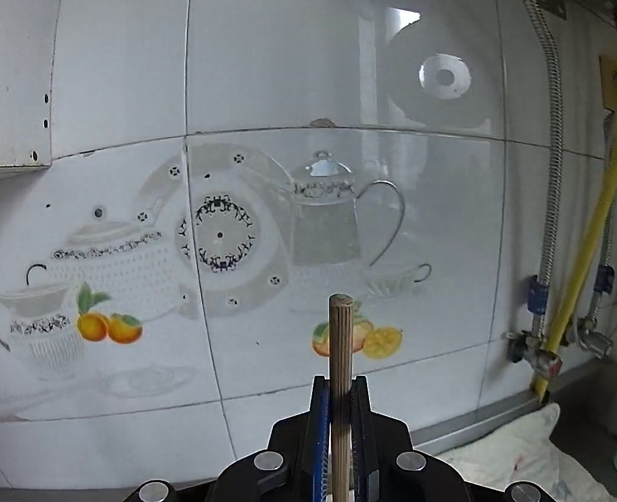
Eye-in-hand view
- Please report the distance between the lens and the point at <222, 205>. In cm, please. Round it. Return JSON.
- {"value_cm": 31}
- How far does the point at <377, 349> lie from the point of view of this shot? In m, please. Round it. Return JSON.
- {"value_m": 0.38}
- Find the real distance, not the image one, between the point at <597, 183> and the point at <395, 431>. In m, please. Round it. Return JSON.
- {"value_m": 0.55}
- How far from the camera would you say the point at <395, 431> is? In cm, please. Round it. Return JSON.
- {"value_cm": 8}
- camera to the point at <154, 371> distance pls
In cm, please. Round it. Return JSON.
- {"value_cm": 32}
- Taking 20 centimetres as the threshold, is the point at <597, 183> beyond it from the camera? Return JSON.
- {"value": true}
